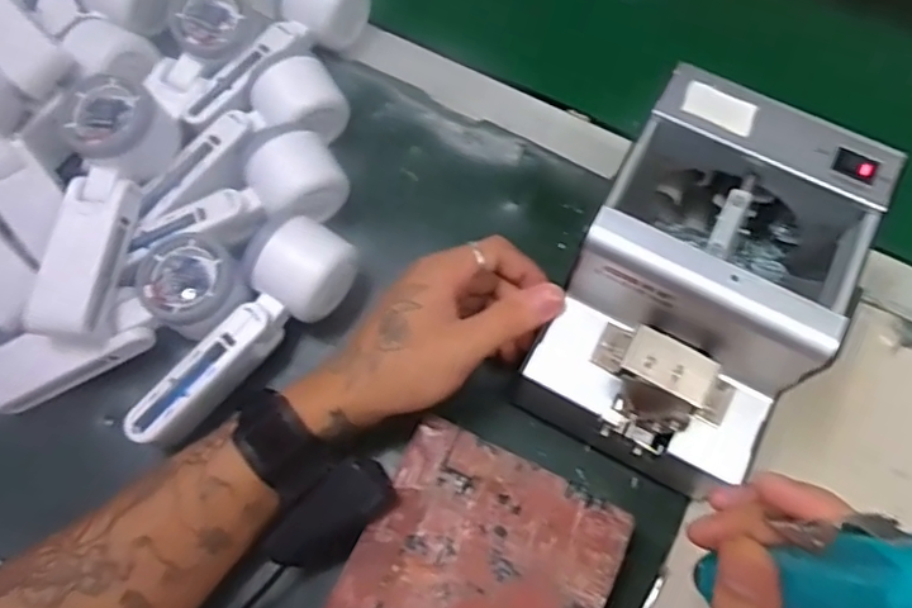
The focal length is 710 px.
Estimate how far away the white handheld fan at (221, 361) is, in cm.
44.2
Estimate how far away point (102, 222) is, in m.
0.419
